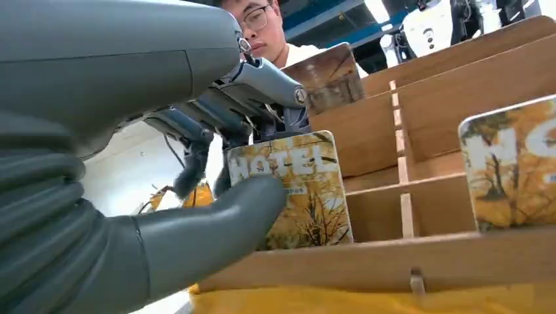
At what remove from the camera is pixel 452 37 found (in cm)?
168.0

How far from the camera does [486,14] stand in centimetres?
161.7
